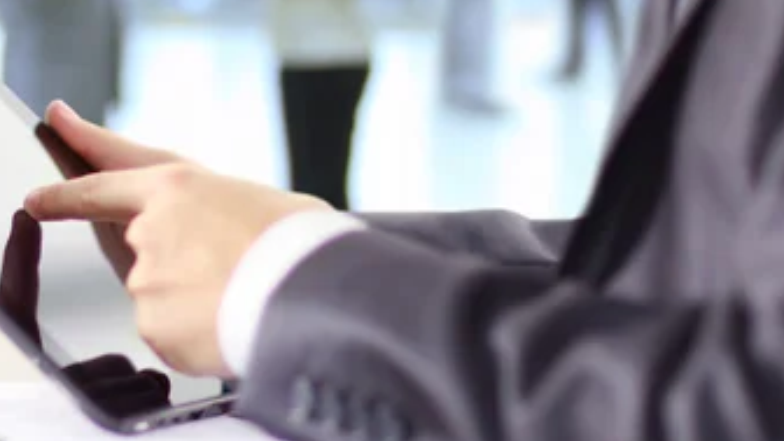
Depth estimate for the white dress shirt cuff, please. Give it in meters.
1.24
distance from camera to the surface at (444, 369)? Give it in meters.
1.16
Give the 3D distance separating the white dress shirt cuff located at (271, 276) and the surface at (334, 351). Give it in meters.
0.06
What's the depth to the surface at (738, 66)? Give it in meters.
1.20
